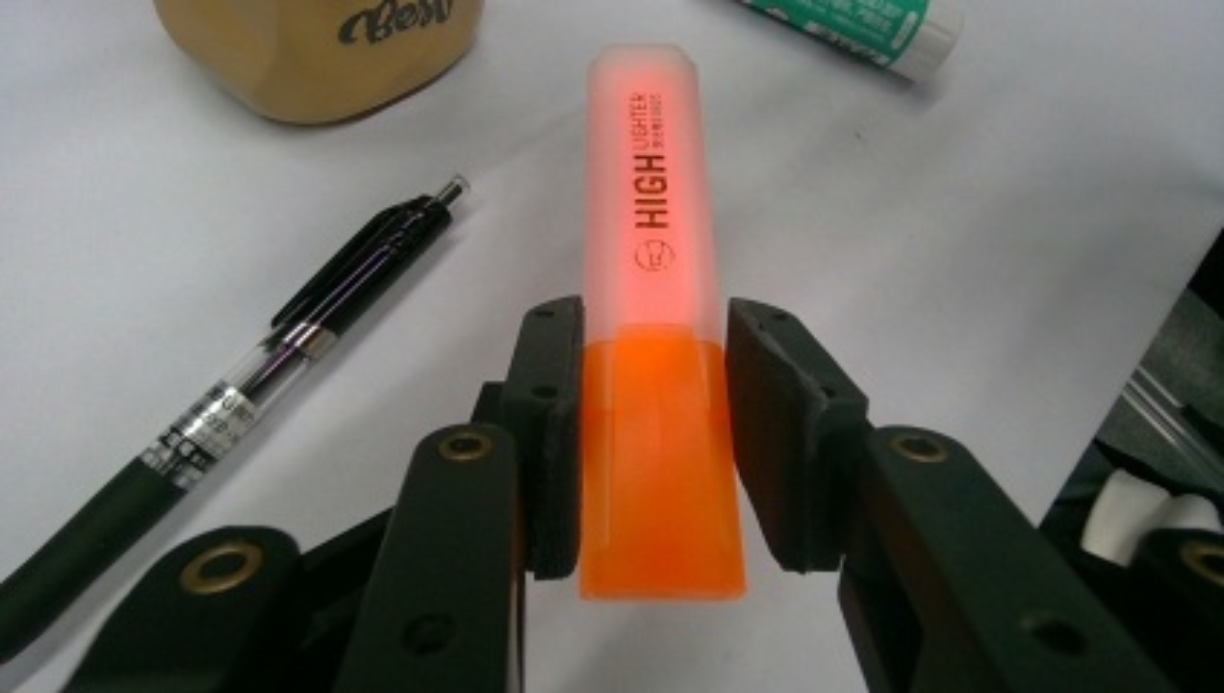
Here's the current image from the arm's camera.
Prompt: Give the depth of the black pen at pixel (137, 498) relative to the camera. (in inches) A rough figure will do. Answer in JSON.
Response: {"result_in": 5}

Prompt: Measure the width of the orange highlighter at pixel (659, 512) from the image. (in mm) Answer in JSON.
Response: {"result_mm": 21}

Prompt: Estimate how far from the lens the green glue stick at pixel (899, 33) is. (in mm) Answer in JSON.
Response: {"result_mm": 212}

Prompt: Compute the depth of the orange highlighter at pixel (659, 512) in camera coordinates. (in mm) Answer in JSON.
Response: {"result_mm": 81}

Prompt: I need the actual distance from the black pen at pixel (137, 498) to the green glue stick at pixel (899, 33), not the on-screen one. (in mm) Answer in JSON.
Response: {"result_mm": 252}

